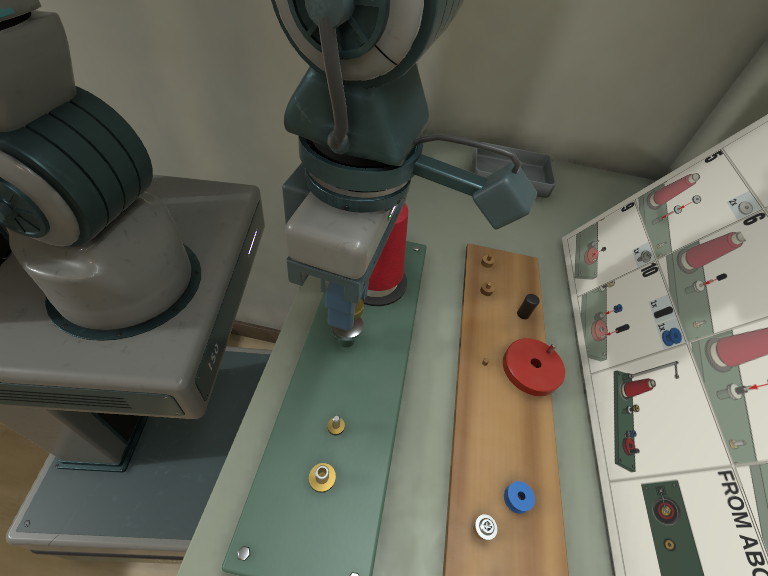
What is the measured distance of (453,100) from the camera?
0.641 metres

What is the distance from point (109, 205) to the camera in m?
0.356

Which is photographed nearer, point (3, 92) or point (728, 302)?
point (3, 92)

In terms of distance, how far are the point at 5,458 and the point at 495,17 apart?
1432 mm

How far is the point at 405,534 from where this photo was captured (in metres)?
0.301

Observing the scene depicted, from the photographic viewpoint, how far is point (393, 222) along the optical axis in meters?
0.286

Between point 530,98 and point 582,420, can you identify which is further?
point 530,98

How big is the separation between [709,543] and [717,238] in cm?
25.1

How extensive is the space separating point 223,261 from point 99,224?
0.174m

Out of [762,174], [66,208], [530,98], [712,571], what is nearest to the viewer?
[712,571]

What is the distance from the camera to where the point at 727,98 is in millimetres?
561

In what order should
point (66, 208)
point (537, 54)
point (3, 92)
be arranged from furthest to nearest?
point (537, 54) > point (66, 208) > point (3, 92)

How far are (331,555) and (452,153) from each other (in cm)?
57.0

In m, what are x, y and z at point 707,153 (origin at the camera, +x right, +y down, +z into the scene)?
(0.338, -0.140, 0.419)

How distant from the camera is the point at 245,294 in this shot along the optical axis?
45.12 inches

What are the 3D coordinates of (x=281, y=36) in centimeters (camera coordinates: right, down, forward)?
(-15.7, -38.6, 61.6)

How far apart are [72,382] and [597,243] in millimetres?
594

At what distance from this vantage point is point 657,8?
0.511m

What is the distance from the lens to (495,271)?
0.479m

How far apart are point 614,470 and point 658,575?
74mm

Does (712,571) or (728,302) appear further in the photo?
(728,302)

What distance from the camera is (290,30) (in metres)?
0.164

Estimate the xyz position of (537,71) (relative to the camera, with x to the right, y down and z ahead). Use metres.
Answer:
(0.225, -0.317, 0.588)
